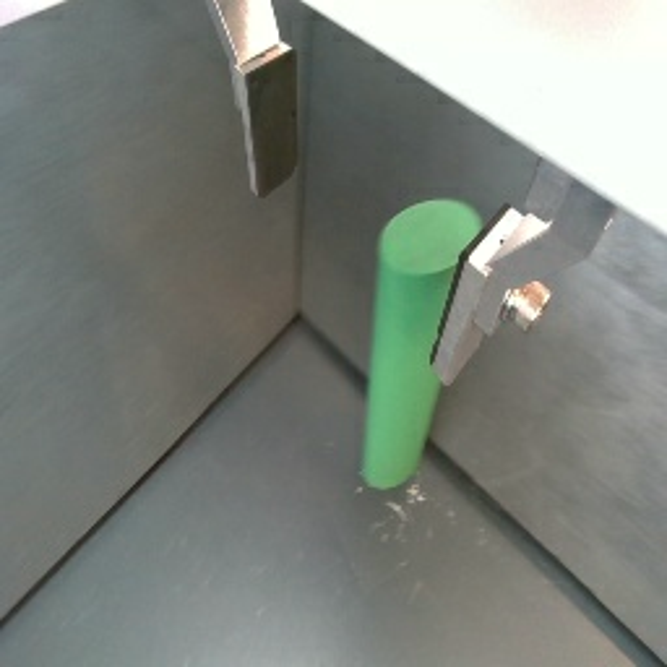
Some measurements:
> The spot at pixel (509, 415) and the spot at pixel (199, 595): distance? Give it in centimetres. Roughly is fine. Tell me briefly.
The distance of the spot at pixel (509, 415) from the spot at pixel (199, 595) is about 20cm.
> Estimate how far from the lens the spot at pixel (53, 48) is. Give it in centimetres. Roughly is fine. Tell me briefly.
The spot at pixel (53, 48) appears at a camera distance of 24cm.
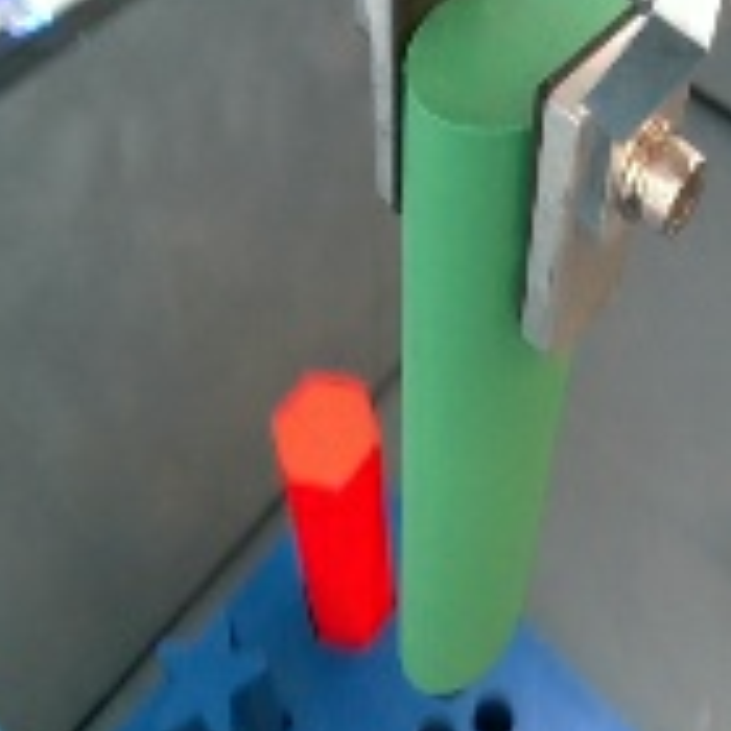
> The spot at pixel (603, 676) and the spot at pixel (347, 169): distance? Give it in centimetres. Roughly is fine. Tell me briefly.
The distance of the spot at pixel (603, 676) from the spot at pixel (347, 169) is about 26cm.
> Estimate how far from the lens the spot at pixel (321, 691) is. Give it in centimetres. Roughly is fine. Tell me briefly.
The spot at pixel (321, 691) appears at a camera distance of 37cm.
